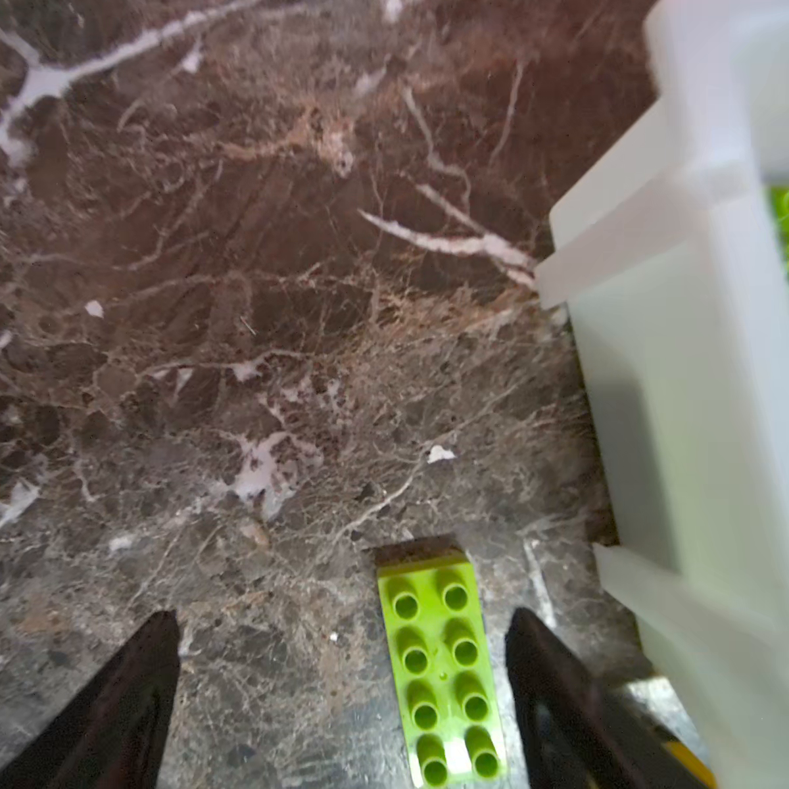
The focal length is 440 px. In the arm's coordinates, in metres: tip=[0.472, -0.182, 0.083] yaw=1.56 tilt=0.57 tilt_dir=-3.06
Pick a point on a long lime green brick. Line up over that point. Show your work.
Long lime green brick: at (440, 659)
Going straight down, the gripper lands at: (344, 553)
Gap right in the picture ≈ 0.031 m
Gap up in the picture ≈ -0.029 m
Picture right, in the arm's axes = (cos(yaw), sin(yaw)) = (cos(1.56), sin(1.56)) = (0.011, 1.000)
Picture up, in the arm's axes = (-sin(yaw), cos(yaw)) = (-1.000, 0.011)
Move = gap right × picture right + gap up × picture up = 0.031 × (0.011, 1.000) + (-0.029) × (-1.000, 0.011) = (0.029, 0.031) m
Target = tip + move = (0.472, -0.182) + (0.029, 0.031) = (0.501, -0.151) m
Length of the move = √(0.029² + 0.031²) = 0.042 m
Lined up before moving (within 0.02 m)? 0.042 ≥ 0.02, so no
